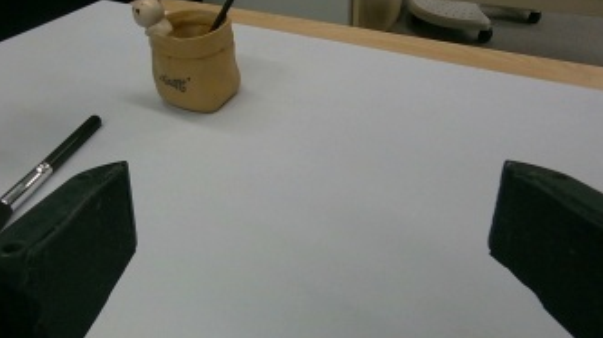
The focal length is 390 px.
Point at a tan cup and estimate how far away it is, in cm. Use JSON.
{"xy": [196, 71], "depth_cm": 35.0}
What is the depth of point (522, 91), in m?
0.370
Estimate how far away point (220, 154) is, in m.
0.329
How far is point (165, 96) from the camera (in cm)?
38.2
